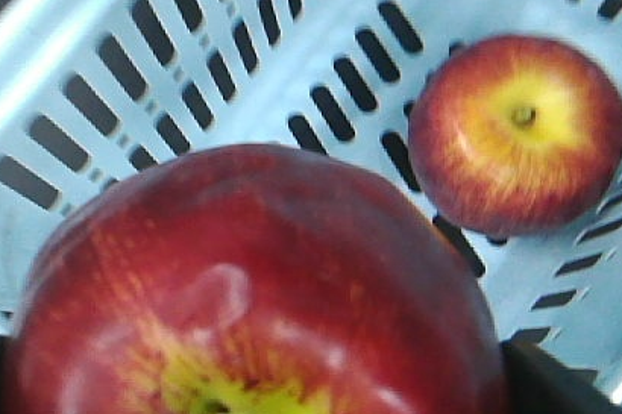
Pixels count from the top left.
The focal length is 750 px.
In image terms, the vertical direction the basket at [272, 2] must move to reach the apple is down.
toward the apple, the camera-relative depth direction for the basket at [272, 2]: closer
